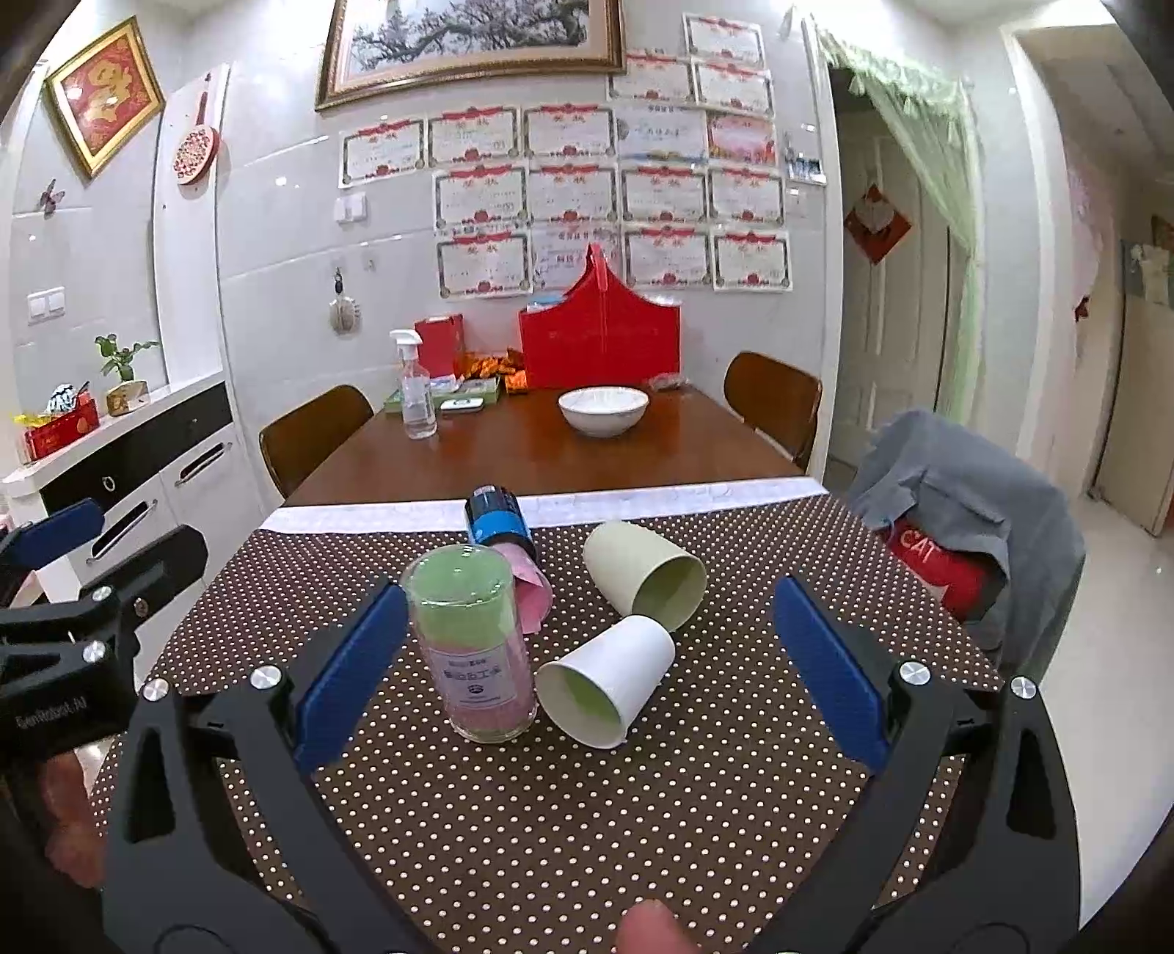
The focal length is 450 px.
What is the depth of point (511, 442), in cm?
81.4
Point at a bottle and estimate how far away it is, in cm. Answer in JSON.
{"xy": [417, 382], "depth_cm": 84.0}
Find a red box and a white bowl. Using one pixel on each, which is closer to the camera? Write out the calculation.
Red box: pixel (605, 336), depth ≈ 112.0 cm
White bowl: pixel (609, 419), depth ≈ 78.9 cm
Comparison: 78.9 < 112.0
Closer: white bowl
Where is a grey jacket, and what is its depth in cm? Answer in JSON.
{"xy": [976, 498], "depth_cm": 50.1}
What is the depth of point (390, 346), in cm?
125.9
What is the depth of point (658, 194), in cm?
117.6
